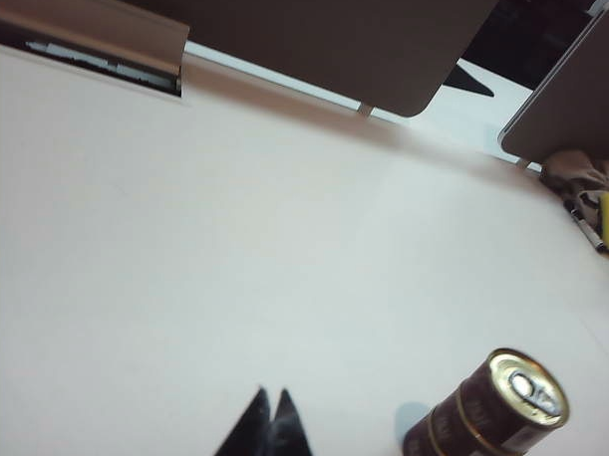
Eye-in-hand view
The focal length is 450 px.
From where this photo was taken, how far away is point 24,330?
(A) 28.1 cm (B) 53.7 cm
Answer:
(A) 28.1 cm
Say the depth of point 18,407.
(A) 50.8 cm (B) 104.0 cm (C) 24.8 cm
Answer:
(C) 24.8 cm
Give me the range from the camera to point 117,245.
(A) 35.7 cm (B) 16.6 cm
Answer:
(A) 35.7 cm
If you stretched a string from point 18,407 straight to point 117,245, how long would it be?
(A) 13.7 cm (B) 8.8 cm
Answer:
(A) 13.7 cm
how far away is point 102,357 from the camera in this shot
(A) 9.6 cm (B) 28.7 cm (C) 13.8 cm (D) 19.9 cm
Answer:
(B) 28.7 cm
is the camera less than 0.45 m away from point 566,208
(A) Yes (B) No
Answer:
(B) No
